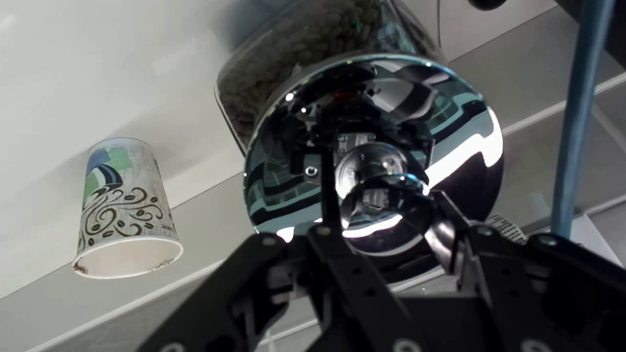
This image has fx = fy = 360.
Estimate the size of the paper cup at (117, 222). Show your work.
Actual size ≈ 13.0 cm
Edge pixels: (94, 146), (133, 275)
Size in pixels = √((133 - 94)² + (275 - 146)²) = 135 px
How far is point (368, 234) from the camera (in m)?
0.20
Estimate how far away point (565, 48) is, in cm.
36.5
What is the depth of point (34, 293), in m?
0.54
